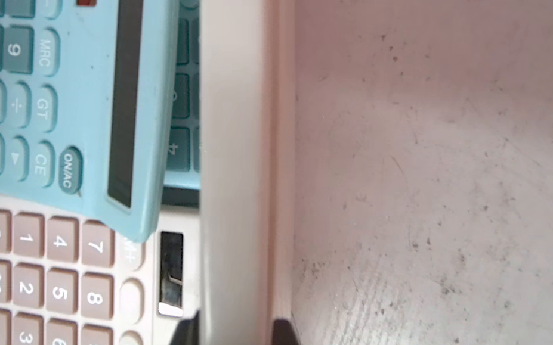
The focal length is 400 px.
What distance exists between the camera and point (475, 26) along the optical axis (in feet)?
0.606

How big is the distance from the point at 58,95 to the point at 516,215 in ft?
0.682

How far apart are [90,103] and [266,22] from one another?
0.111 metres

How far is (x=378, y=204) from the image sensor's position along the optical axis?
21.0 cm

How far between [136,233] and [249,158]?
90 millimetres

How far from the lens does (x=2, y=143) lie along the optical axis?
0.167 meters

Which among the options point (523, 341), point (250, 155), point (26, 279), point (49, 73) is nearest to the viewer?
point (250, 155)

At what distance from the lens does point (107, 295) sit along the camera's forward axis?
0.574 feet

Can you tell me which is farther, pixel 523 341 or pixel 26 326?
pixel 523 341

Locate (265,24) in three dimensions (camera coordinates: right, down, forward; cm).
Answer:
(-0.2, -2.4, 6.7)

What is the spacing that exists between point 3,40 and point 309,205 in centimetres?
16.3

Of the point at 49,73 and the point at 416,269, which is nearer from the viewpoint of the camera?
the point at 49,73

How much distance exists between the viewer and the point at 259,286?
76 millimetres

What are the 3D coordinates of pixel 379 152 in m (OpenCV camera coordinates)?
(0.050, -0.011, 0.205)

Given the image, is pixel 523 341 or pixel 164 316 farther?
pixel 523 341

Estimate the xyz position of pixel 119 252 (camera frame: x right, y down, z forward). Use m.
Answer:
(-0.069, 0.031, 0.173)

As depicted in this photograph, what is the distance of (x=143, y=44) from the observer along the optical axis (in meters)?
0.132

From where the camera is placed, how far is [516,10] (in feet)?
0.590

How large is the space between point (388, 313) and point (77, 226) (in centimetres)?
15.6

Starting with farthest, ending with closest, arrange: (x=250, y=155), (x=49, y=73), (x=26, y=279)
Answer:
(x=26, y=279)
(x=49, y=73)
(x=250, y=155)

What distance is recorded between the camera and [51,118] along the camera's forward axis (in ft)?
0.519

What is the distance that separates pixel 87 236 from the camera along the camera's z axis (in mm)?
173

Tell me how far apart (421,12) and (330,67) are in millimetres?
48
